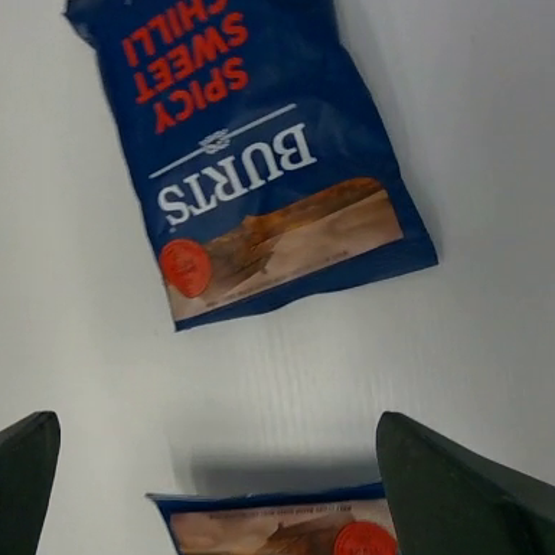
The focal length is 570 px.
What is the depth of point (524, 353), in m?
0.242
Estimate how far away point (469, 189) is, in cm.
24.0
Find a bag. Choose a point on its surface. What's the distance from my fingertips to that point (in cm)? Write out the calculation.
Where the fingertips would meet: pixel (215, 423), depth ≈ 14.9 cm
Bag: pixel (276, 199), depth ≈ 25.7 cm
Forward = object depth − fingertip depth = 25.7 − 14.9 = 10.8 cm
Right of the fingertips ≈ 2.6 cm
Down from the fingertips ≈ -8.8 cm
Total distance = √(forward² + right² + down²) = √(10.8² + 2.6² + (-8.8)²) = 14.2 cm
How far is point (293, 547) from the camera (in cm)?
27.9
